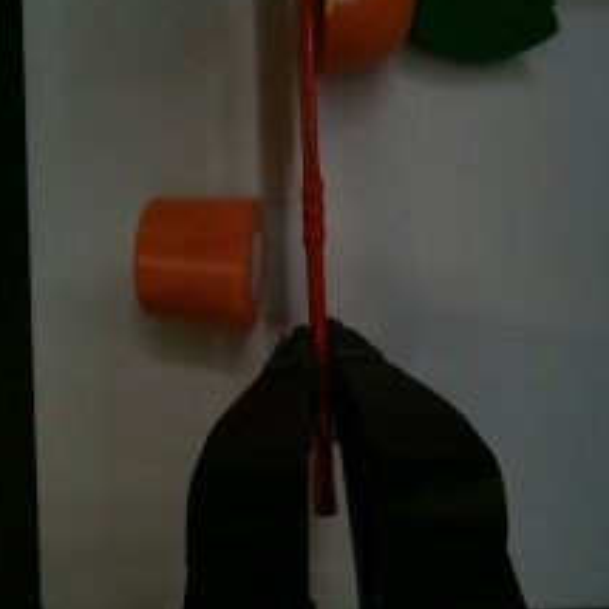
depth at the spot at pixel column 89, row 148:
16.6 centimeters
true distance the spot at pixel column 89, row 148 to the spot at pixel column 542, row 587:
21.5 centimeters
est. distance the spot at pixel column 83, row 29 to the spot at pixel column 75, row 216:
5.3 centimeters
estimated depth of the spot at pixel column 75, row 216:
16.7 centimeters
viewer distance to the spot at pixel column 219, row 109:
16.5 centimeters
